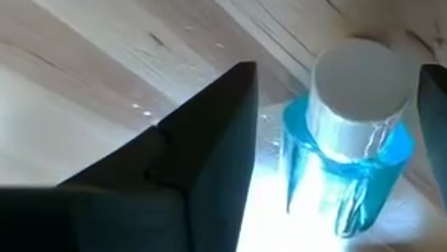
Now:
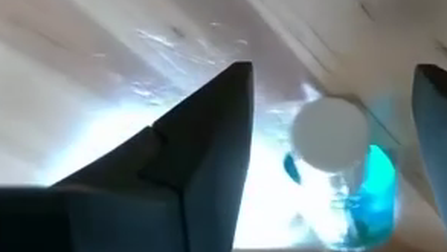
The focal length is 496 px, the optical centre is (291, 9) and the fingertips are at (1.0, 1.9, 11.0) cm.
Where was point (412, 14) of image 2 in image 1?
[376, 2]
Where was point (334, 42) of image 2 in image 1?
[305, 36]
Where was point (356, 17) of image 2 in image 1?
[321, 9]
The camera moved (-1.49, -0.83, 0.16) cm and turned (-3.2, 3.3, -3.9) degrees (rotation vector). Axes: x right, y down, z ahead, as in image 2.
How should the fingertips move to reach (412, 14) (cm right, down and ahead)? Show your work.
In image 1: (376, 2)
Lens distortion: small
Without the rotation = (376, 2) rotated by (3.2, -3.3, 3.9) degrees = (348, -21)
Shift in x = 348 − 412 = -64 px
Pixels from centre = 348 − 291 = 57 px
Depth = (focal length × move right − pixels from centre × move ahead) ÷ shift = (496 × (-1.49) − 57 × 0.16) ÷ (-64) = (-739.04 − 9.12) ÷ (-64) = -748.16 ÷ (-64) = 11.7 cm
Right of the camera = (x − centre x) × depth ÷ focal length = (412 − 291) × 11.7 ÷ 496 = 2.9 cm
Down from the camera = (y − centre y) × depth ÷ focal length = (14 − 9) × 11.7 ÷ 496 = 0.1 cm
Offset = (right, down, depth) − fingertips = (2.9, 0.1, 11.7) − (1.0, 1.9, 11.0) = (1.9, -1.8, 0.7) cm
Between the fingers? maybe
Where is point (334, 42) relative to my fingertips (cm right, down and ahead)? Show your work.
In image 1: (305, 36)
Lens distortion: small
Without the rotation = (305, 36) rotated by (3.2, -3.3, 3.9) degrees = (276, 8)
Shift in x = 276 − 334 = -58 px
Pixels from centre = 276 − 291 = -15 px
Depth = (focal length × move right − pixels from centre × move ahead) ÷ shift = (496 × (-1.49) − (-15) × 0.16) ÷ (-58) = (-739.04 − (-2.4)) ÷ (-58) = -736.64 ÷ (-58) = 12.7 cm
Right of the camera = (x − centre x) × depth ÷ focal length = (334 − 291) × 12.7 ÷ 496 = 1.1 cm
Down from the camera = (y − centre y) × depth ÷ focal length = (42 − 9) × 12.7 ÷ 496 = 0.8 cm
Offset = (right, down, depth) − fingertips = (1.1, 0.8, 12.7) − (1.0, 1.9, 11.0) = (0.1, -1.1, 1.7) cm
Between the fingers? no
